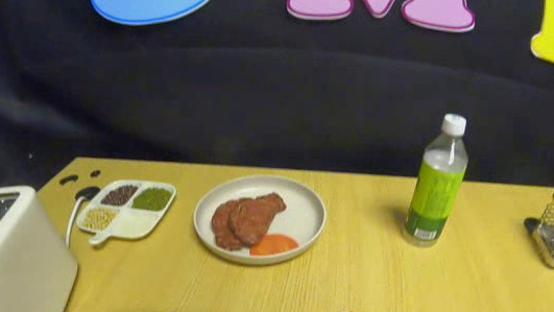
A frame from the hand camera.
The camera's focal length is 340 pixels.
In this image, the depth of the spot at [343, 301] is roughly 377 millimeters.
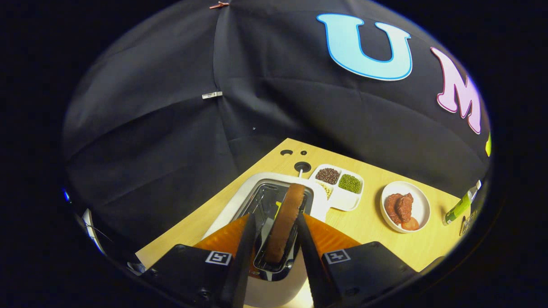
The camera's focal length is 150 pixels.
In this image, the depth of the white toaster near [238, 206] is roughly 169 millimeters.
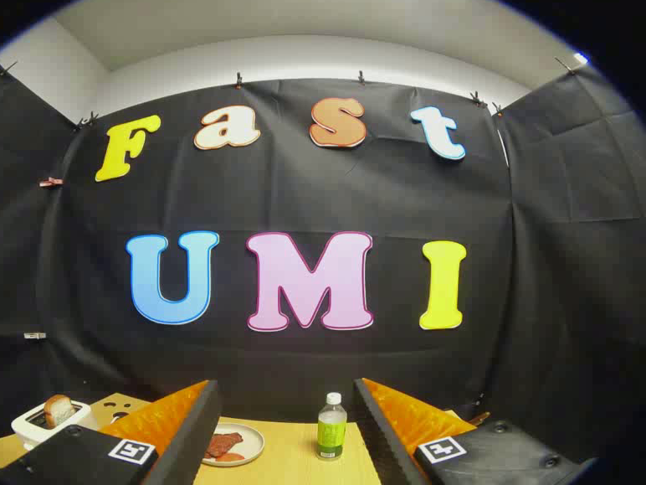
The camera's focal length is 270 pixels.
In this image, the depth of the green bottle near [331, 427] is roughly 427 millimeters.
